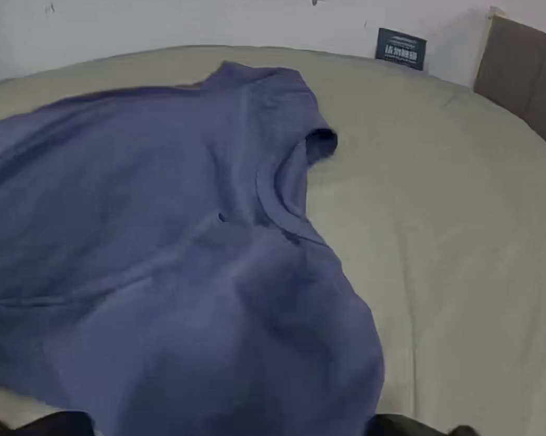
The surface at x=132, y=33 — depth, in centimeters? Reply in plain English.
Along the camera's viewing axis, the surface at x=132, y=33 is 89.8 cm out.
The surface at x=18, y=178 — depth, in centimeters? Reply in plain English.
Along the camera's viewing axis, the surface at x=18, y=178 is 28.8 cm out.
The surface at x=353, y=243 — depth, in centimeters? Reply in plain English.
Along the camera's viewing axis, the surface at x=353, y=243 is 24.3 cm out.
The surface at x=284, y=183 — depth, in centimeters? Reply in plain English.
Along the camera's viewing axis, the surface at x=284, y=183 is 27.6 cm out.
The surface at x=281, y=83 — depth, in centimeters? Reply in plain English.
Along the camera's viewing axis, the surface at x=281, y=83 is 47.3 cm out.
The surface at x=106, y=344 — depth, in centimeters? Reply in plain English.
Along the camera's viewing axis, the surface at x=106, y=344 is 15.1 cm out.
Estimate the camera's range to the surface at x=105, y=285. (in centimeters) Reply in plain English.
The range from the camera to the surface at x=105, y=285 is 18.4 cm.
